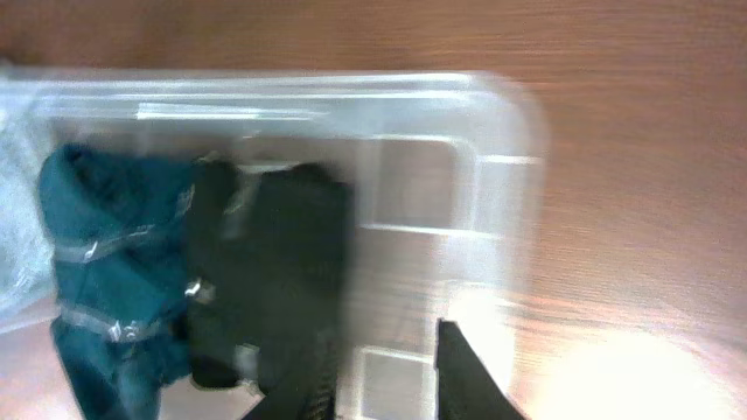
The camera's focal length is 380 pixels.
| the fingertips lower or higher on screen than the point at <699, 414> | higher |
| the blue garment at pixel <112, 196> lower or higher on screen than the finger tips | higher |
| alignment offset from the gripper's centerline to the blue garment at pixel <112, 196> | left: 19 centimetres, then down: 3 centimetres |
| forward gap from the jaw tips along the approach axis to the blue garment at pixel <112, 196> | 18 centimetres |
